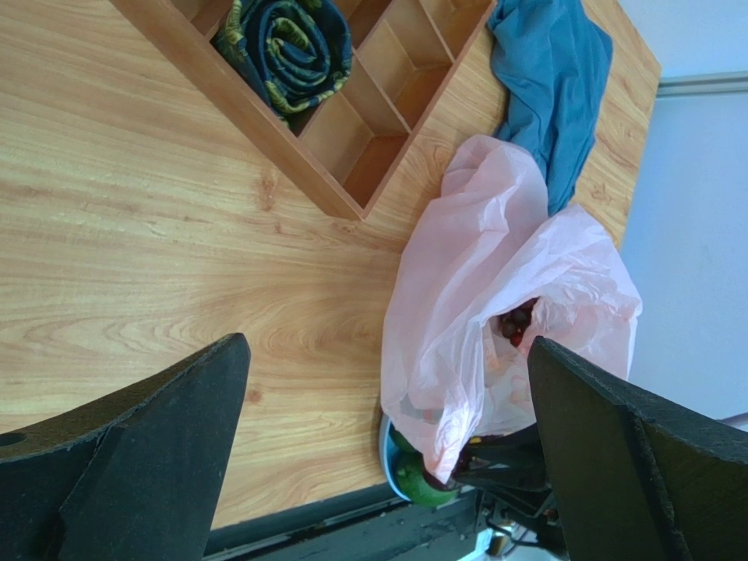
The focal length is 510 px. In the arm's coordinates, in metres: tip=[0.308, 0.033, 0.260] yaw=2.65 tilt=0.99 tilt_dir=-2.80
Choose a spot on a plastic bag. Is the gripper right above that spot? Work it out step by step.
Plastic bag: pixel (492, 255)
Where the gripper would land: (110, 255)
Gap right in the image ≈ 0.284 m
Gap up in the image ≈ -0.018 m
Image right, in the arm's axes = (cos(yaw), sin(yaw)) = (cos(2.65), sin(2.65)) = (-0.882, 0.472)
Image up, in the arm's axes = (-sin(yaw), cos(yaw)) = (-0.472, -0.882)
Move = gap right · image right + gap up · image up = 0.284 · (-0.882, 0.472) + (-0.018) · (-0.472, -0.882) = (-0.242, 0.150) m
Target = tip + move = (0.308, 0.033) + (-0.242, 0.150) = (0.066, 0.183) m
Length of the move = √((-0.242)² + 0.150²) = 0.285 m
Lined up (within 0.02 m)? 0.285 ≥ 0.02, so no
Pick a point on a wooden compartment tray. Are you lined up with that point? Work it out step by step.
Wooden compartment tray: pixel (340, 149)
Where the gripper would land: (110, 255)
Gap right in the image ≈ 0.188 m
Gap up in the image ≈ 0.073 m
Image right, in the arm's axes = (cos(yaw), sin(yaw)) = (cos(2.65), sin(2.65)) = (-0.882, 0.472)
Image up, in the arm's axes = (-sin(yaw), cos(yaw)) = (-0.472, -0.882)
Move = gap right · image right + gap up · image up = 0.188 · (-0.882, 0.472) + 0.073 · (-0.472, -0.882) = (-0.200, 0.024) m
Target = tip + move = (0.308, 0.033) + (-0.200, 0.024) = (0.108, 0.057) m
Length of the move = √((-0.200)² + 0.024²) = 0.201 m
Lined up (within 0.02 m)? 0.201 ≥ 0.02, so no
